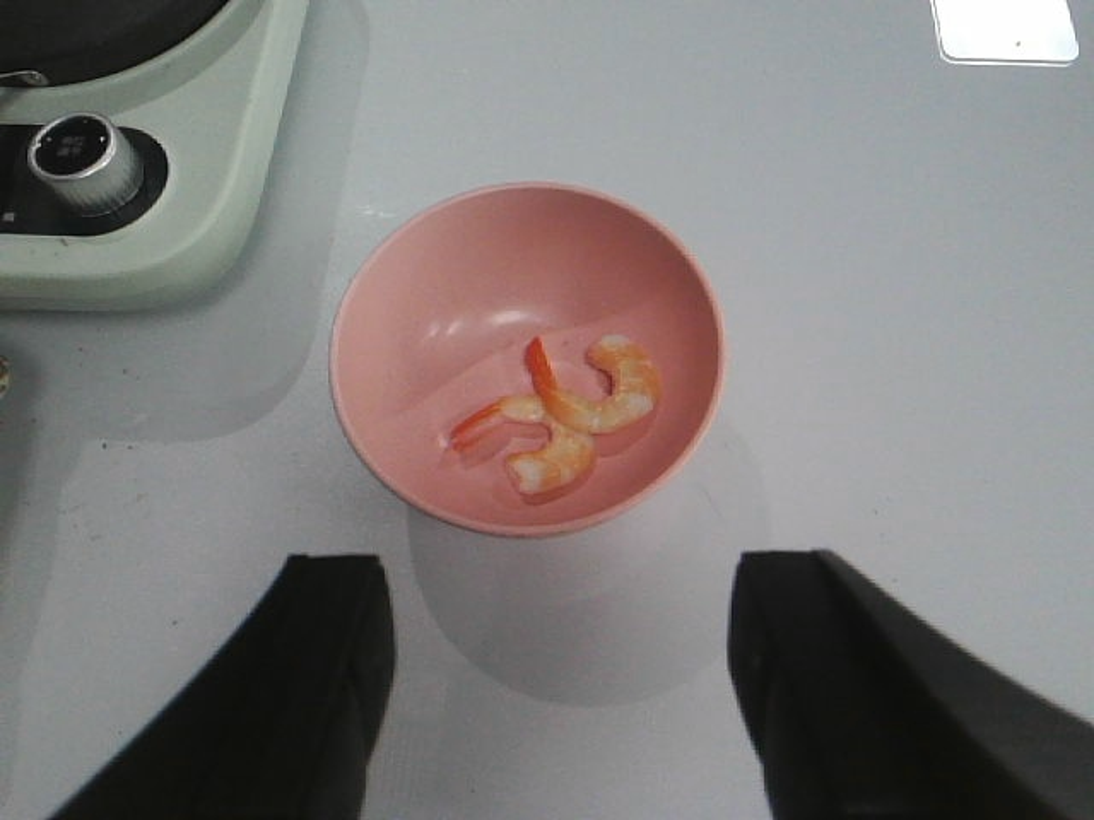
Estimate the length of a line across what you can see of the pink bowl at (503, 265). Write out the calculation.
Real size: about 13.1 cm
Edges: (332, 359), (722, 359)
Size in the image = 722 - 332 = 390 px
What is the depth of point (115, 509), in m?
0.33
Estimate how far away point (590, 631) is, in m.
0.30
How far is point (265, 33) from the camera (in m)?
0.35
